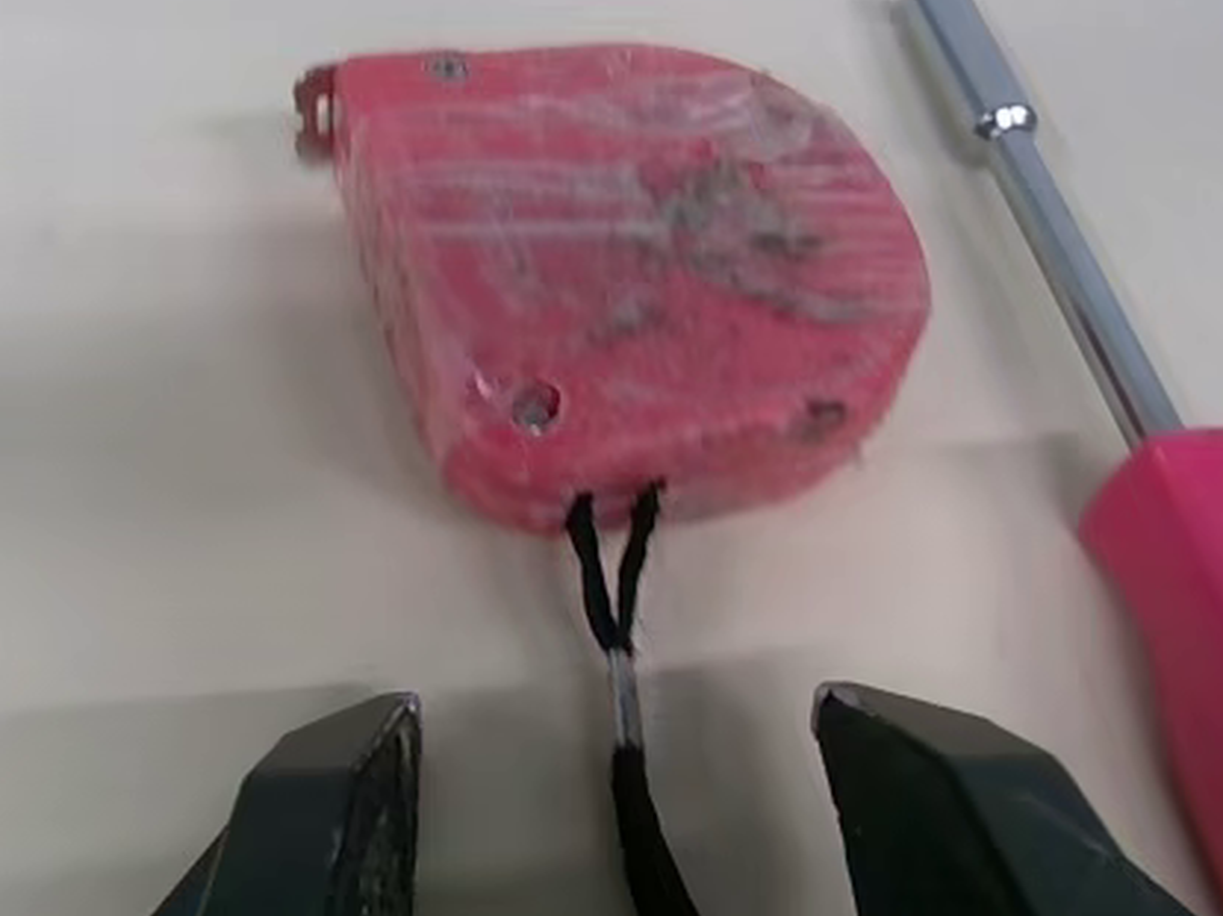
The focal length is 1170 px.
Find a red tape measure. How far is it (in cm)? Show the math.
Position in the image: (632, 275)
Edges: (374, 303), (920, 248)
Span in the image = √((920 - 374)² + (303 - 248)²) = 549 px
Real span ≈ 5.8 cm
Distance from the camera = focal length × real span / span in the image = 1170 × 5.8 / 549 = 12.4 cm
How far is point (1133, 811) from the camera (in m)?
0.11
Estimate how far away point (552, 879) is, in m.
0.10
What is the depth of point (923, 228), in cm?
14.7
